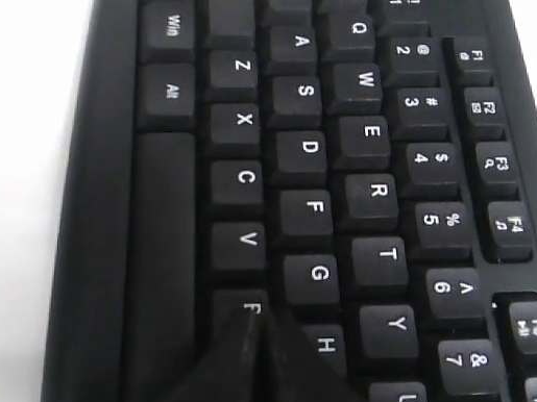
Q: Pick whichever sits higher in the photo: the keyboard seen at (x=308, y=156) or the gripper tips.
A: the keyboard seen at (x=308, y=156)
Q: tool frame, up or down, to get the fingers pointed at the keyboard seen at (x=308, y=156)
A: up
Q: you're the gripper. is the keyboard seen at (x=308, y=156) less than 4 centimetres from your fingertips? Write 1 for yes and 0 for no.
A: 0
